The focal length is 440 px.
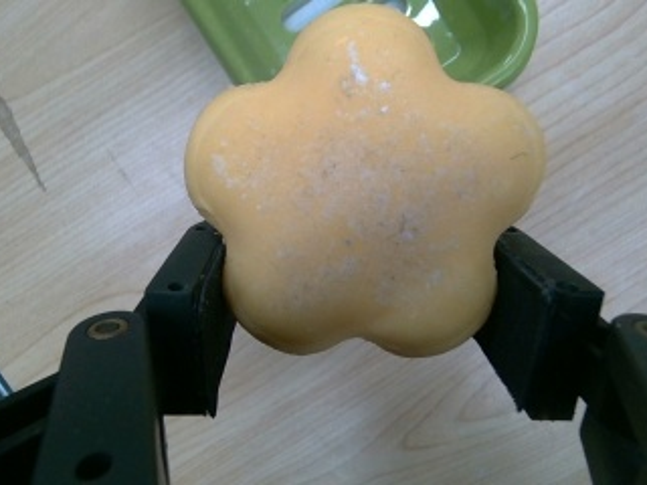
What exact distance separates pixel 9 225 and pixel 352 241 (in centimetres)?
18.6

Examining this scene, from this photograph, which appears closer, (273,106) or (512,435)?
(273,106)

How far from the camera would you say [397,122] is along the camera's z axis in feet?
0.24

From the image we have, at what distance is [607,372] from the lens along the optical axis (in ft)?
0.23

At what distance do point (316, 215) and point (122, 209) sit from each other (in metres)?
0.14

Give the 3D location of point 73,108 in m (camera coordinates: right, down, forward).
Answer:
(-0.107, -0.058, 0.183)

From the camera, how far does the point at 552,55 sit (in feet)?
0.56

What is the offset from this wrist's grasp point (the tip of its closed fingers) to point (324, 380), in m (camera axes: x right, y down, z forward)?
(-0.005, 0.059, 0.081)

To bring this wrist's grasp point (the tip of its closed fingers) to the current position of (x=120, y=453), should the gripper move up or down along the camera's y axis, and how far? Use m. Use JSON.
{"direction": "down", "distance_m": 0.021}

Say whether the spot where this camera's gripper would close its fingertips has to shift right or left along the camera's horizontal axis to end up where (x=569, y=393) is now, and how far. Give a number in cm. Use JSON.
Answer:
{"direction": "right", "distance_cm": 3.8}

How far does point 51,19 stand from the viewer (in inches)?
7.02

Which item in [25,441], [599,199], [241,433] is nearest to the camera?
[25,441]

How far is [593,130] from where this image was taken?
17.5 centimetres

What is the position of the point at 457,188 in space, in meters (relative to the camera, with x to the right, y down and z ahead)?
(0.023, -0.009, 0.078)

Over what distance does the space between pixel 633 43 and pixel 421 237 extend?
0.15 meters

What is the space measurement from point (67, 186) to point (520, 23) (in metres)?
0.18

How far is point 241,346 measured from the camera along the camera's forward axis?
193 millimetres

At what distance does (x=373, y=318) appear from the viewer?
82mm

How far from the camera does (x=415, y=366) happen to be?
0.19 metres

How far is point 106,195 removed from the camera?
0.19m

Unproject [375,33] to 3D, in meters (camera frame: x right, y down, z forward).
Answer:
(0.009, -0.036, 0.075)

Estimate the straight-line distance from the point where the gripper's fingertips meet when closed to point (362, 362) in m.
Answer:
0.10

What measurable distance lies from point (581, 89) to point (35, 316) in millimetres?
252

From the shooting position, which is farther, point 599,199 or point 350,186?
point 599,199

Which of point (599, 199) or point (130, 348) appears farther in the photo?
point (599, 199)

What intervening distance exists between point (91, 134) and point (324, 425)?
0.16 m

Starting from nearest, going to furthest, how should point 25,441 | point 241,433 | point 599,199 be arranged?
point 25,441 → point 599,199 → point 241,433
